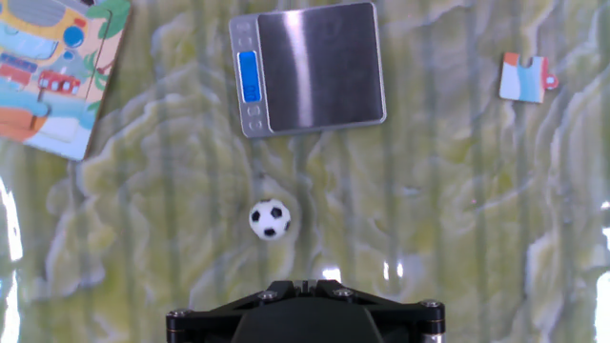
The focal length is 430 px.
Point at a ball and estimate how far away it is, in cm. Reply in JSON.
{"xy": [270, 213], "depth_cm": 36.3}
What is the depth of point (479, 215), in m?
0.394
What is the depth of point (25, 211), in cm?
39.0
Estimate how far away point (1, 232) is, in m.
0.390
